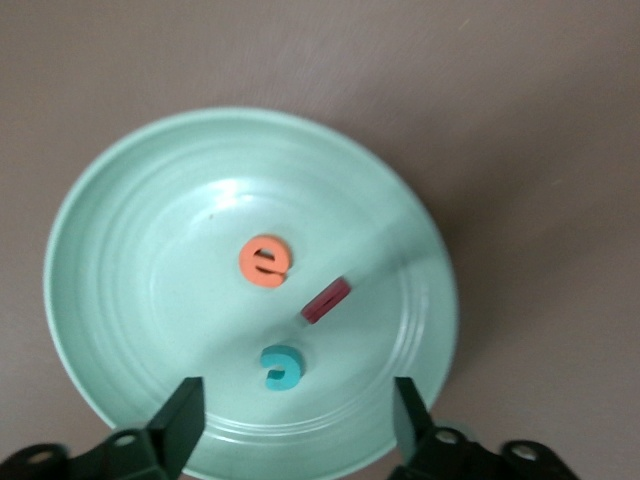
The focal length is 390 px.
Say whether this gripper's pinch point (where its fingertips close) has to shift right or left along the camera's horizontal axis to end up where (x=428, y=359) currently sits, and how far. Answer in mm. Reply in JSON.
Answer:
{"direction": "right", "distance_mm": 62}

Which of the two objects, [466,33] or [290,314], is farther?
[290,314]

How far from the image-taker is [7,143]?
19.4 centimetres

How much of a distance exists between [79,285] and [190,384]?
0.307ft

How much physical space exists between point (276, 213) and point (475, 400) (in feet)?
0.496

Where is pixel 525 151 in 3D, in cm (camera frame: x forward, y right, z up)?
(17.8, 9.4, 4.3)

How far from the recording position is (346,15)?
0.550 feet

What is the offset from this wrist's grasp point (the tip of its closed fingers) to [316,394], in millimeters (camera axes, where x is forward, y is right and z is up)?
(48, 7, -20)

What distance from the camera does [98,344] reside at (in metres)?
0.202

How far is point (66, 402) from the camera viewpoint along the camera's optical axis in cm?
23.6

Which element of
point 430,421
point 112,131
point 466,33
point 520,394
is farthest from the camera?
point 520,394

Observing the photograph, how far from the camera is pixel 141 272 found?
0.660 ft

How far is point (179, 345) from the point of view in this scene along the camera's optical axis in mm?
211

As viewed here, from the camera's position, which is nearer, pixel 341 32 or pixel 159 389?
pixel 341 32

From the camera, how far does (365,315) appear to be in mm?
198

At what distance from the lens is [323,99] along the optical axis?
178 mm

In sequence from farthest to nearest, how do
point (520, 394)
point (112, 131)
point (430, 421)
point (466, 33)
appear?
point (520, 394) → point (112, 131) → point (466, 33) → point (430, 421)

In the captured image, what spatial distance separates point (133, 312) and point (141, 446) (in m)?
0.115

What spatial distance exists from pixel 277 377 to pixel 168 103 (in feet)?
0.491

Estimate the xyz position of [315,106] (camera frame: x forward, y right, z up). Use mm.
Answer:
(179, -4, 64)

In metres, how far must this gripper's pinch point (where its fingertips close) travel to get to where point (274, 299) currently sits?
0.052

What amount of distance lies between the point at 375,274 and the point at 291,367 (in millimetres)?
68

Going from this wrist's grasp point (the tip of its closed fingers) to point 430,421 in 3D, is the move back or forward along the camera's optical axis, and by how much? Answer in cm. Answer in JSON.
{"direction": "back", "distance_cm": 4.5}

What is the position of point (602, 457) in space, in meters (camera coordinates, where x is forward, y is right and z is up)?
(0.220, 0.159, -0.122)

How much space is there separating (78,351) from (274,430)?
4.41 inches

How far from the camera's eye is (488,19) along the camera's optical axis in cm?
16.5
